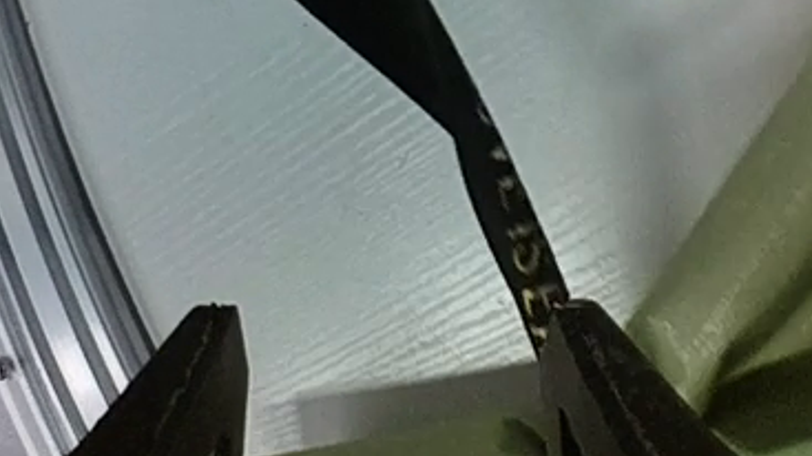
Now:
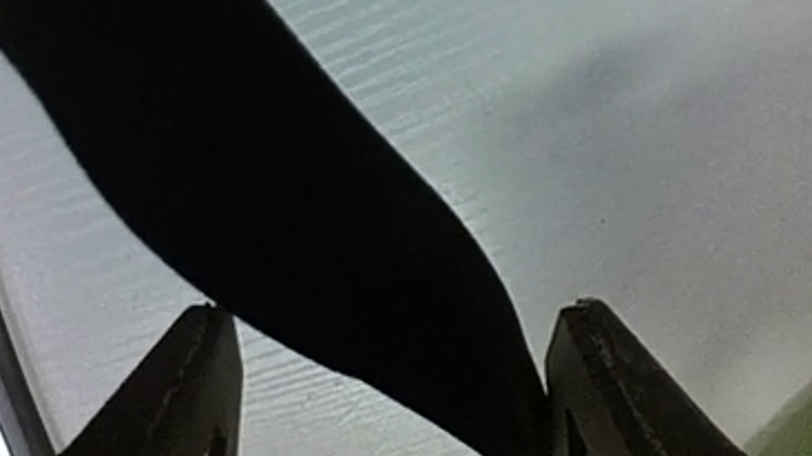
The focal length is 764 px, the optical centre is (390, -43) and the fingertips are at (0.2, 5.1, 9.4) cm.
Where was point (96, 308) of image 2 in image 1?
[182, 203]
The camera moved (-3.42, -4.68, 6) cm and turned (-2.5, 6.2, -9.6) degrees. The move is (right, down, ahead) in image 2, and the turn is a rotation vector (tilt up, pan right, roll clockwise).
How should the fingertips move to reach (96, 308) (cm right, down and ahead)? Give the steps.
Same point in image 1: (182, 203)
Lens distortion: too large to triangulate
Depth ≈ 21.1 cm
Right of the camera ≈ -9.3 cm
Down from the camera ≈ 11.1 cm
Offset = (right, down, depth) - fingertips = (-9.3, 11.1, 21.1) - (0.2, 5.1, 9.4) = (-9.5, 6.0, 11.7) cm
Is that point where the fingertips would close? no
